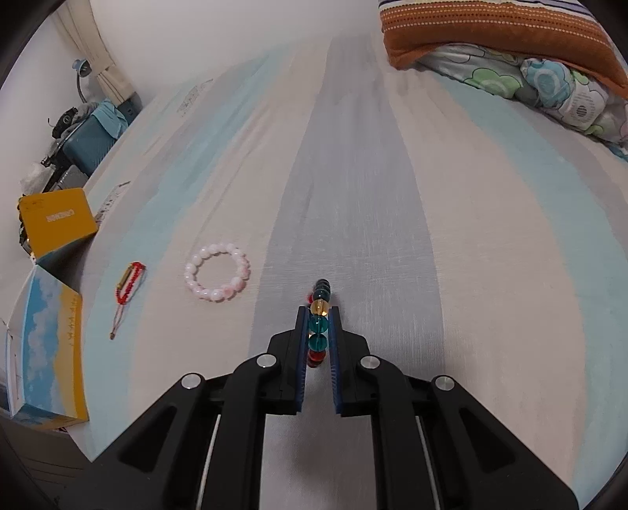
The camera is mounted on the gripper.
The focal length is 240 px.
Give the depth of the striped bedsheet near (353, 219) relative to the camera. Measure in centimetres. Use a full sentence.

The distance between the lens and the striped bedsheet near (353, 219) is 22.7 centimetres.

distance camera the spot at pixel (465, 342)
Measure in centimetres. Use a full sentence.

Looking through the camera, the spot at pixel (465, 342) is about 14.4 centimetres away.

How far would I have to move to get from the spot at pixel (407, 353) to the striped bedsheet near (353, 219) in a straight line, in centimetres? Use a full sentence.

A string stretched from the spot at pixel (407, 353) to the striped bedsheet near (353, 219) would measure 13.1 centimetres.

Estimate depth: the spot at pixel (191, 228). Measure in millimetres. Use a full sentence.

Looking through the camera, the spot at pixel (191, 228) is about 281 millimetres away.

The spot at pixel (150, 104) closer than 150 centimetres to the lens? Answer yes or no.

yes

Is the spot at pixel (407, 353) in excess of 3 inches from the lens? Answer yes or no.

yes

